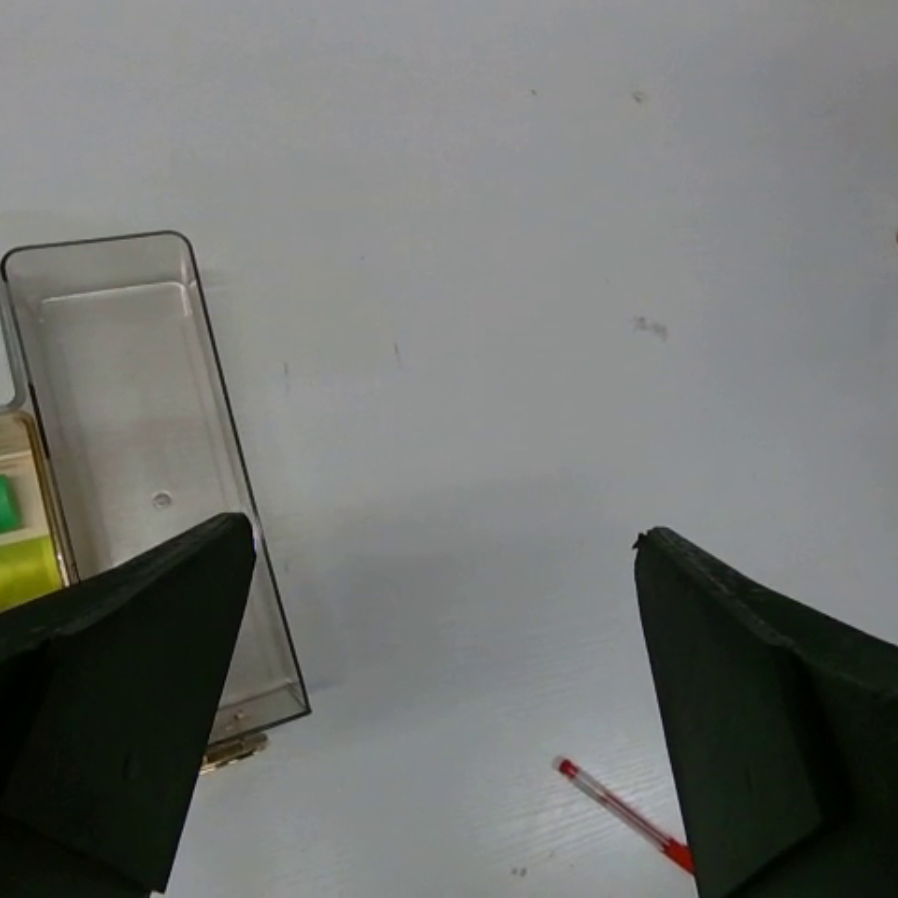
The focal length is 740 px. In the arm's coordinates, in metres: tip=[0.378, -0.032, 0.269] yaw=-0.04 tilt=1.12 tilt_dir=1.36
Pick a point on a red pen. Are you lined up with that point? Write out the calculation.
Red pen: pixel (629, 814)
Spot straight below the gripper: (293, 581)
Error right in the image ≈ 0.201 m
Error up in the image ≈ -0.131 m
Image right, in the arm's axes = (cos(yaw), sin(yaw)) = (cos(-0.04), sin(-0.04)) = (0.999, -0.040)
Image up, in the arm's axes = (-sin(yaw), cos(yaw)) = (0.040, 0.999)
Move = error right * image right + error up * image up = 0.201 * (0.999, -0.040) + (-0.131) * (0.040, 0.999) = (0.196, -0.139) m
Goal = tip + move = (0.378, -0.032) + (0.196, -0.139) = (0.574, -0.171) m
Distance to move = sqrt(0.196^2 + (-0.139)^2) = 0.240 m
Lined up (within 0.02 m)? 0.240 >= 0.02, so no
